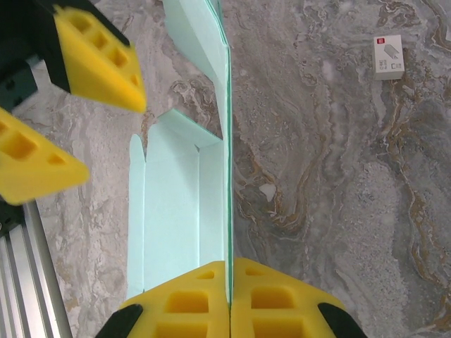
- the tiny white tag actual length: 0.057 m
